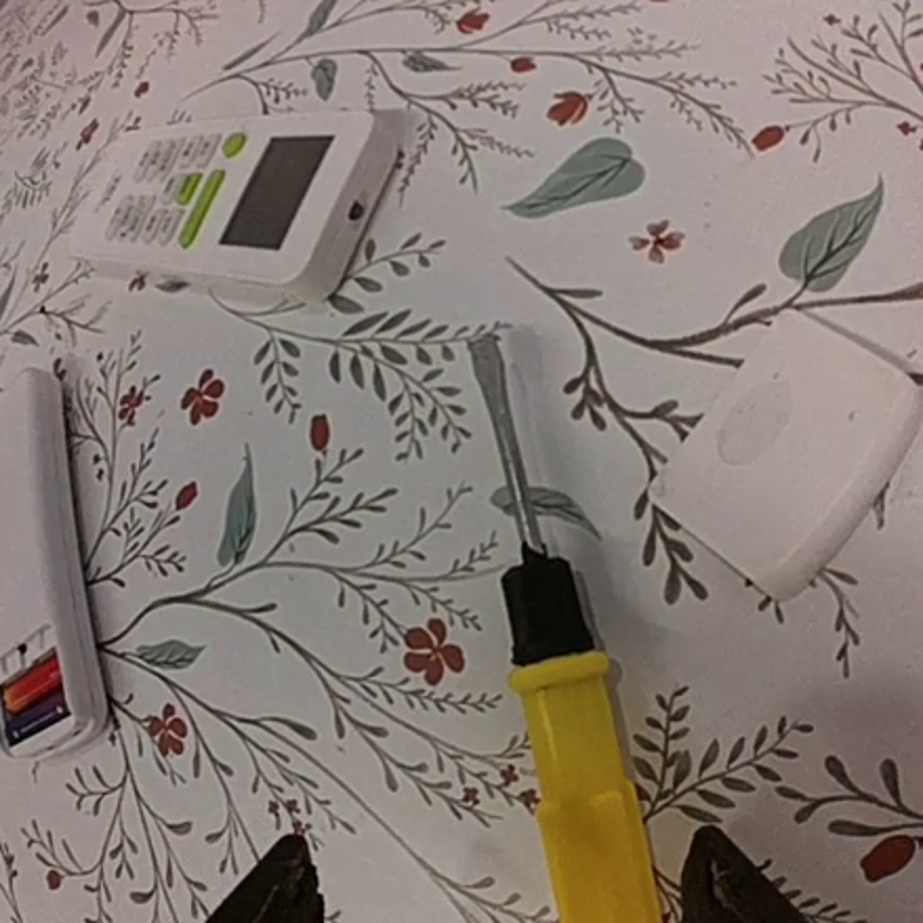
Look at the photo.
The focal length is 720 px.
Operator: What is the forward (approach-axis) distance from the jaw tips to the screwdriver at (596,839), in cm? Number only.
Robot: 1.6
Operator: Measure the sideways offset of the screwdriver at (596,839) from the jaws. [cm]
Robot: right 1.7
